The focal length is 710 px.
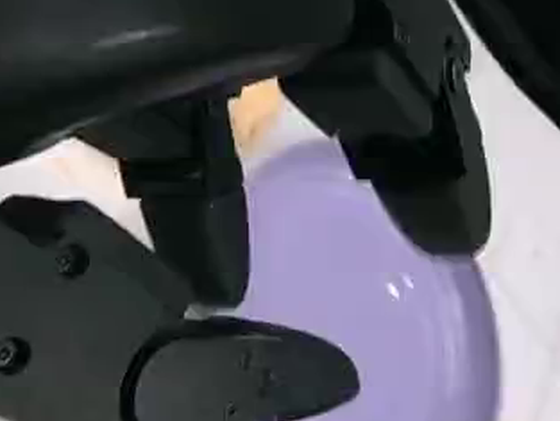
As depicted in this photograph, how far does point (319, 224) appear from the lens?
1.224 feet

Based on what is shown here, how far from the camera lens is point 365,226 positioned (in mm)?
395

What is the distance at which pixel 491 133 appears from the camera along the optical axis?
52.4 centimetres

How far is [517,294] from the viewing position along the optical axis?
476 mm

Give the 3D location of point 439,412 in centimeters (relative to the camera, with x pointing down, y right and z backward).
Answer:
(11.1, 8.7, -37.8)

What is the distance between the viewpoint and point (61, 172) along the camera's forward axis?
0.980ft

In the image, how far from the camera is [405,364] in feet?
1.244

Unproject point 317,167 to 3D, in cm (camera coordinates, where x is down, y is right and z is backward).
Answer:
(-2.3, 2.1, -37.4)

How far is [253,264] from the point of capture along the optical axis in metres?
0.335

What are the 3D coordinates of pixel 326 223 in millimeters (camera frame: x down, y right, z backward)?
(7, 25, -376)

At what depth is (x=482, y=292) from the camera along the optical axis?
0.411 meters

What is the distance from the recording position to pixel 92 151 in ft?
1.021
